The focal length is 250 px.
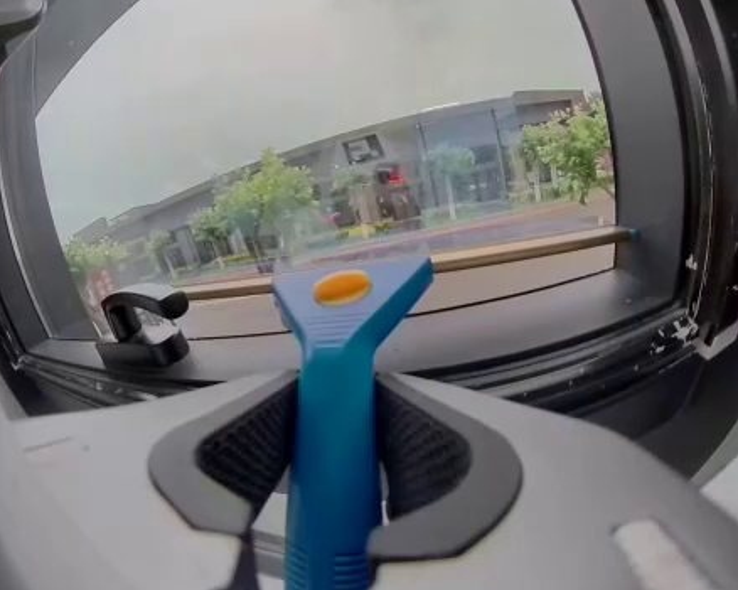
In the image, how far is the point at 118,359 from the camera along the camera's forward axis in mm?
164

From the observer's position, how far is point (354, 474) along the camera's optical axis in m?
0.08

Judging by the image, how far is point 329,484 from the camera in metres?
0.08

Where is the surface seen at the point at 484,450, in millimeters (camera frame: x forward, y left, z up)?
(57, -28, -38)

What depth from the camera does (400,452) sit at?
8.9 cm

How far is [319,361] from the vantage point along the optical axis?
0.306 ft

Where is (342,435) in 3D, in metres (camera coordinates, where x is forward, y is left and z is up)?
(0.089, 0.009, -0.052)

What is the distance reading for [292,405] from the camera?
0.10 m

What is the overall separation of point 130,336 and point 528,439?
9.83 inches

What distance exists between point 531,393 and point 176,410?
13.1cm

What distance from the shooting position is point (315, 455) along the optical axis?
0.09 meters

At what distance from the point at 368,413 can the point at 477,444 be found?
0.150 feet

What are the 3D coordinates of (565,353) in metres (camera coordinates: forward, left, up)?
(0.113, -0.097, -0.032)

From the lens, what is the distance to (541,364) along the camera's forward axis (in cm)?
11.3

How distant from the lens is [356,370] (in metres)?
0.10
